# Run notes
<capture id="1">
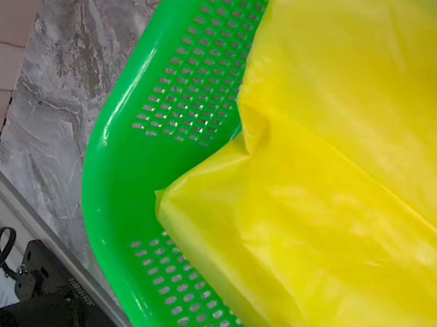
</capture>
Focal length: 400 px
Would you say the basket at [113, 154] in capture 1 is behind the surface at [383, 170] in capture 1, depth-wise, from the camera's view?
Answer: Yes
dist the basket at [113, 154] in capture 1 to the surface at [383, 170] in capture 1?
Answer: Roughly 17.0 cm
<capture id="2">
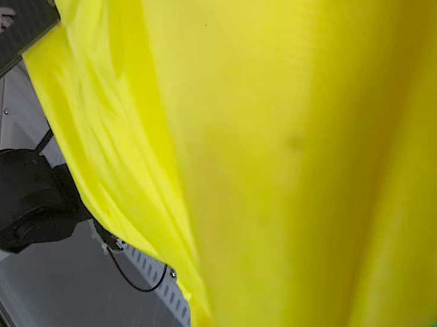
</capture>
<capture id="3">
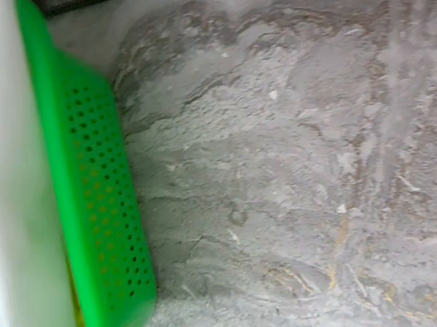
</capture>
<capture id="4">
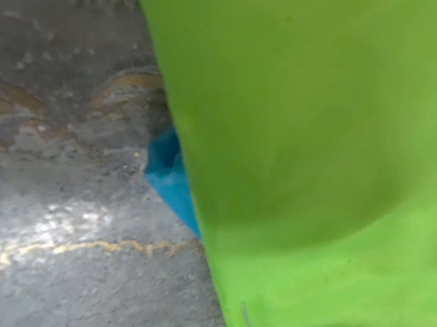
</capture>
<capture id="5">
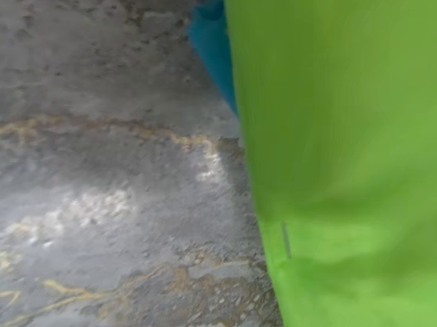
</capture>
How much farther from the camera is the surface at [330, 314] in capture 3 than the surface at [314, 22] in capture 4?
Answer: 19.5 cm
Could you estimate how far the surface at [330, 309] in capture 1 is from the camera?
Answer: Roughly 22.8 cm
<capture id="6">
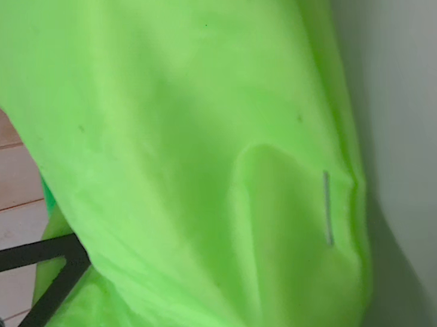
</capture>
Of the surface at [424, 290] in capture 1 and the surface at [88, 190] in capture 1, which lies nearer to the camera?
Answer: The surface at [424, 290] in capture 1
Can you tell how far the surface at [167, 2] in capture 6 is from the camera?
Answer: Roughly 7.4 cm
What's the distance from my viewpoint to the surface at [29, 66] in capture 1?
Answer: Roughly 55.6 cm
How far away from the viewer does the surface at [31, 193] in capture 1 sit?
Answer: Roughly 54.6 cm
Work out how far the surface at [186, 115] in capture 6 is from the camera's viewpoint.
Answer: Roughly 8.7 cm
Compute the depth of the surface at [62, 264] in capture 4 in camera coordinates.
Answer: Roughly 13.5 cm
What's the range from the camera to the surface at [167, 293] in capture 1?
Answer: Roughly 26.7 cm
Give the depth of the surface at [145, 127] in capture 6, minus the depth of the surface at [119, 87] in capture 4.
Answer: -2.5 cm
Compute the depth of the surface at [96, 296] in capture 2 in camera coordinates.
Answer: Roughly 64.2 cm
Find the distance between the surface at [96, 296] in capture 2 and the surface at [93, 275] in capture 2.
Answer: Roughly 3.2 cm
